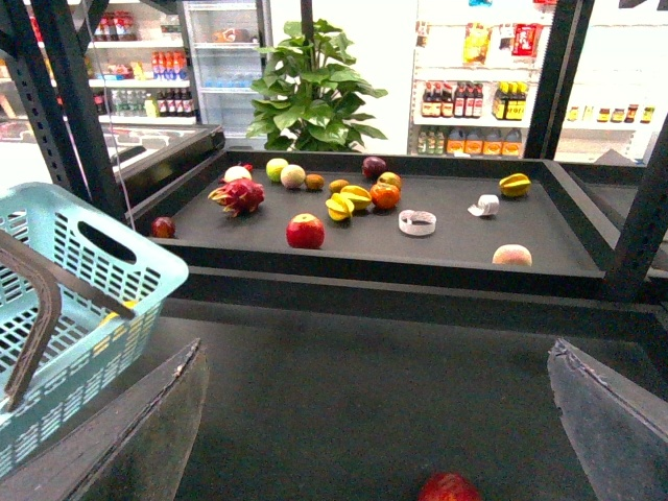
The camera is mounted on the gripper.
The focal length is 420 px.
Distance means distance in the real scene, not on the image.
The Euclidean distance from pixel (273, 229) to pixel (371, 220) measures 10.2 inches.
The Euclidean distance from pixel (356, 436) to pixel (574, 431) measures 20.8 inches.
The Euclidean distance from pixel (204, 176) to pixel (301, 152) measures 13.4 inches.
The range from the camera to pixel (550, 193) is 47.9 inches.
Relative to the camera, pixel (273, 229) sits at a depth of 43.4 inches.
